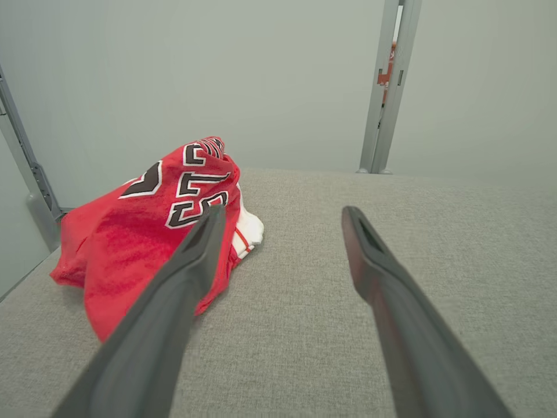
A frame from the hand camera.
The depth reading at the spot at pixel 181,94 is 72.0 cm.
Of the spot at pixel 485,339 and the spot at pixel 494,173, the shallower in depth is the spot at pixel 485,339.
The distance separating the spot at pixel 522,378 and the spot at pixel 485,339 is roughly 3.1 cm.
